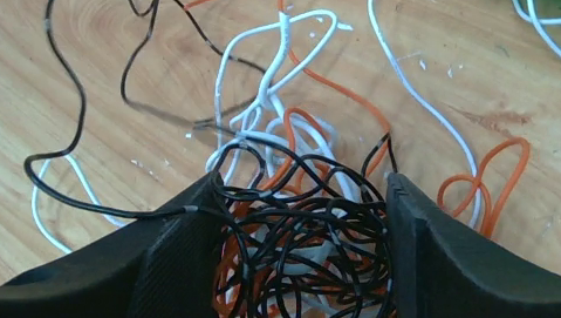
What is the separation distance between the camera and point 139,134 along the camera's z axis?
0.730ft

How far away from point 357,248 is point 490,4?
11.1cm

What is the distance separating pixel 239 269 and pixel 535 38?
0.135m

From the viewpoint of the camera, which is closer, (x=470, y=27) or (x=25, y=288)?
(x=25, y=288)

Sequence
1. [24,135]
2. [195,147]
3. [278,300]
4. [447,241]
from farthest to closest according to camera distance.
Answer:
[24,135]
[195,147]
[278,300]
[447,241]

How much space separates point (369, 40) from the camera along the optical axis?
0.657 ft

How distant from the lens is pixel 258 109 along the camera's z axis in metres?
0.206

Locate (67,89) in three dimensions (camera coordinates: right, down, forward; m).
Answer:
(-0.099, -0.033, 0.243)

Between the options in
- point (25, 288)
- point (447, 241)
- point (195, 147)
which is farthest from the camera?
point (195, 147)

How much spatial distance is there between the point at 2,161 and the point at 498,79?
219 millimetres

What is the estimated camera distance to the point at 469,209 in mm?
170

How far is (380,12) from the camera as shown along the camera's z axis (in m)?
0.202

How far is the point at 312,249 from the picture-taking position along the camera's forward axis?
6.24 inches

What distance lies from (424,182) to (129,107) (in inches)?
5.21

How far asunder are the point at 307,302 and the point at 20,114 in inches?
6.60

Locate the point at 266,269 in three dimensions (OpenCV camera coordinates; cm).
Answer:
(-0.4, 3.4, 15.9)

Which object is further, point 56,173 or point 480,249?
point 56,173

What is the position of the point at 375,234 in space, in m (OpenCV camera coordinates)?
(0.029, 0.023, 0.154)

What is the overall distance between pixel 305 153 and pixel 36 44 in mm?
156

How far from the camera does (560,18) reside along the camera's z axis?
0.177 meters

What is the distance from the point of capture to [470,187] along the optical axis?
172 mm

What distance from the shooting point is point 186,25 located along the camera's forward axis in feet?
0.761

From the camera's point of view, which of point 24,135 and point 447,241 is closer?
point 447,241
